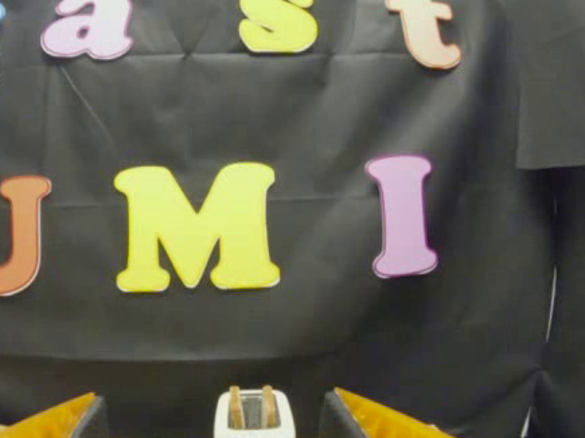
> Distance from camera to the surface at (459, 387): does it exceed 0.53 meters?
Yes.
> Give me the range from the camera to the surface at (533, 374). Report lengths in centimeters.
About 100.6 centimeters.
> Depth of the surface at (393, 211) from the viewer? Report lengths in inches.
About 39.8 inches.
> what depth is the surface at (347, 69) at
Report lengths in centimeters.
About 105.8 centimeters.
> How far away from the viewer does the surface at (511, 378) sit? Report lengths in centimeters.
About 100.3 centimeters.
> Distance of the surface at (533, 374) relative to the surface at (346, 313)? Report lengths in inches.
About 24.5 inches.
